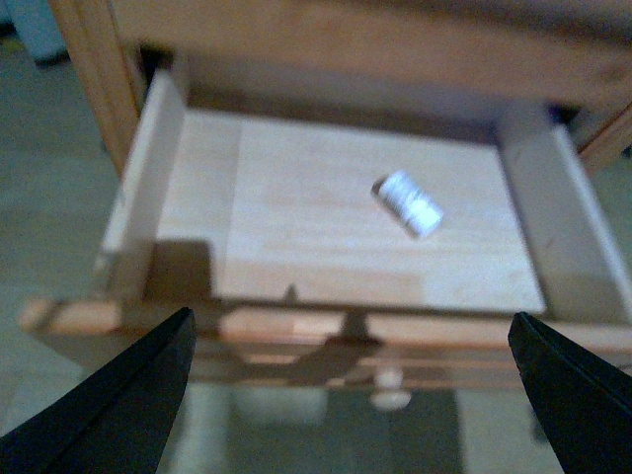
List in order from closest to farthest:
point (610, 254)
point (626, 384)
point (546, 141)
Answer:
1. point (626, 384)
2. point (610, 254)
3. point (546, 141)

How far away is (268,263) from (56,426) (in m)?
0.27

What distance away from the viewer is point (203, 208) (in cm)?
34.9

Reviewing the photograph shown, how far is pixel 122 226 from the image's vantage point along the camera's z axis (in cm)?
25.2

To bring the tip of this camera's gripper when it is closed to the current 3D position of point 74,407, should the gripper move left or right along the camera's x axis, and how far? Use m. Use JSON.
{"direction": "left", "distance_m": 0.049}

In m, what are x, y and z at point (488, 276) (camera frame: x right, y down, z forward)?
(0.157, 0.030, 0.357)

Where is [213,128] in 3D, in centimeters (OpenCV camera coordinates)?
(-10.2, -11.4, 39.5)

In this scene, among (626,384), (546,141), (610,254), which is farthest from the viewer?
(546,141)

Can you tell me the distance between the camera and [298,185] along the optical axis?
1.247 feet

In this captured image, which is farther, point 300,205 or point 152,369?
point 300,205

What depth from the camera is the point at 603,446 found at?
7.2 cm

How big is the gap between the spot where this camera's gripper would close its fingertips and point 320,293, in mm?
225

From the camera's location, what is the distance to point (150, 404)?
0.259 ft

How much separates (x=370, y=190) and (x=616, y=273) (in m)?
0.21

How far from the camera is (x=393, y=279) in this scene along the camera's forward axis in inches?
13.45

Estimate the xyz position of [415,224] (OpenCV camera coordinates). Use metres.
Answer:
(0.090, -0.016, 0.356)

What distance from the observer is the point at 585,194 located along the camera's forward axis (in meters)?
0.32

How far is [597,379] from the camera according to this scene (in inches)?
2.89

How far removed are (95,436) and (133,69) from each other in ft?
1.00

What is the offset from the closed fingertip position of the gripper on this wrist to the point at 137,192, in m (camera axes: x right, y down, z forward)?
(-0.134, -0.057, 0.173)

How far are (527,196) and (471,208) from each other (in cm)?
5.4

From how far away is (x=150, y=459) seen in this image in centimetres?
8.1

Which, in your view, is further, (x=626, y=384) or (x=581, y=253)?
(x=581, y=253)

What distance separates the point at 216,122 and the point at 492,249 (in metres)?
0.30

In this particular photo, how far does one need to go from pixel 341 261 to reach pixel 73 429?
291 mm

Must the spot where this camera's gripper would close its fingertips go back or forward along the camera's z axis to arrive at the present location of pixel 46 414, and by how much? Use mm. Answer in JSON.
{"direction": "back", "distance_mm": 38}
